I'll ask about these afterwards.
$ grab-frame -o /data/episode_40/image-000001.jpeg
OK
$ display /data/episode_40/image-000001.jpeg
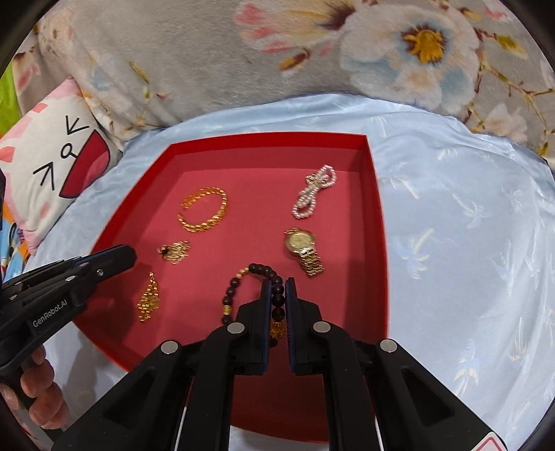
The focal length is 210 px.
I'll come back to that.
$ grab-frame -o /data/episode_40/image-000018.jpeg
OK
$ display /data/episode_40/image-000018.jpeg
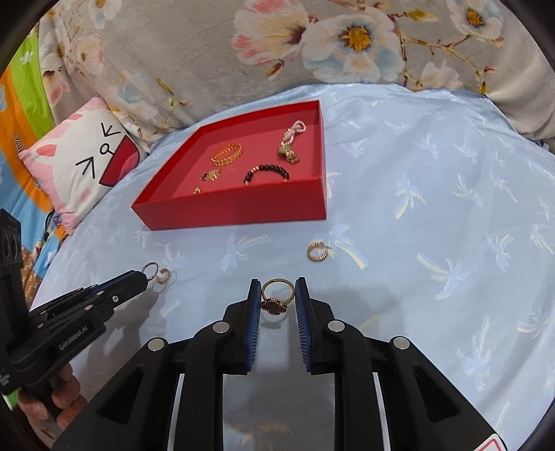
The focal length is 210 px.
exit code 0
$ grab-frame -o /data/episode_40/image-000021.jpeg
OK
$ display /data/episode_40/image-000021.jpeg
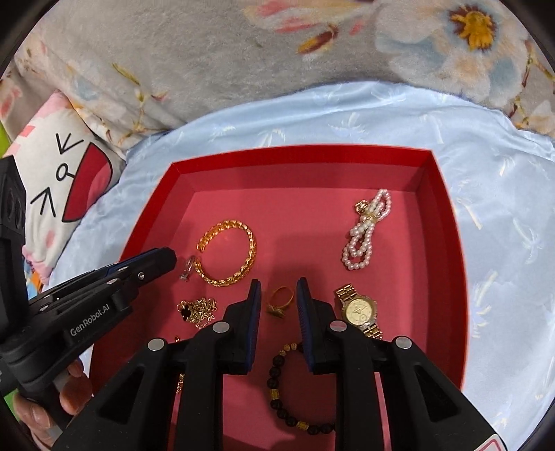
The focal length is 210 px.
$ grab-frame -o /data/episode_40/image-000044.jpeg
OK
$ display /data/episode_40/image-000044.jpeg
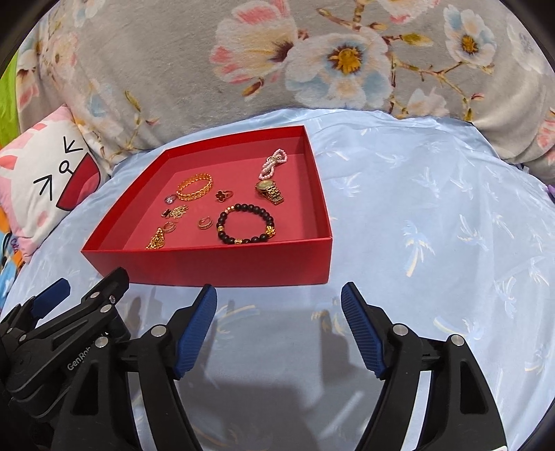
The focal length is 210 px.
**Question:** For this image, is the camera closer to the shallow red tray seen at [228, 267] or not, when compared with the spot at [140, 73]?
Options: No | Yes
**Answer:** Yes

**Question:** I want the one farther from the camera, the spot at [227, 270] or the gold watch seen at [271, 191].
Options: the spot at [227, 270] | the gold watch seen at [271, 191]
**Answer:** the gold watch seen at [271, 191]

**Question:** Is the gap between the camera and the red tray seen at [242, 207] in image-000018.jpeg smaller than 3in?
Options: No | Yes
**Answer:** No

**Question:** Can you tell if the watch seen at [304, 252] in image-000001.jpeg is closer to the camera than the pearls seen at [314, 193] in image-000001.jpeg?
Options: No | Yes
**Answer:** Yes

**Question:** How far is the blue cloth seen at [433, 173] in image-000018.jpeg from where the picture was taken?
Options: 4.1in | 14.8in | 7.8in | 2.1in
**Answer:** 7.8in

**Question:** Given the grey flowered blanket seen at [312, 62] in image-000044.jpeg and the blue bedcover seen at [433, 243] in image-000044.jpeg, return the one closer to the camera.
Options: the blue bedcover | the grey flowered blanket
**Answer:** the blue bedcover

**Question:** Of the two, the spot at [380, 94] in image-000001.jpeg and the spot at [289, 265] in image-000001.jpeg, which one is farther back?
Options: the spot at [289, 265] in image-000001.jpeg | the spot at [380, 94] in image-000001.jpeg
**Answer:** the spot at [380, 94] in image-000001.jpeg

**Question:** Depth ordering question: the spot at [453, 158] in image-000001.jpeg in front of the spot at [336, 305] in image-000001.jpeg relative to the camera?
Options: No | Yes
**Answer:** No

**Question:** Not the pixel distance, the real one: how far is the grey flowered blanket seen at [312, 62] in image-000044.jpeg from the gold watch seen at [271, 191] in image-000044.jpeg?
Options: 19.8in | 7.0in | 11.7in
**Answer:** 11.7in

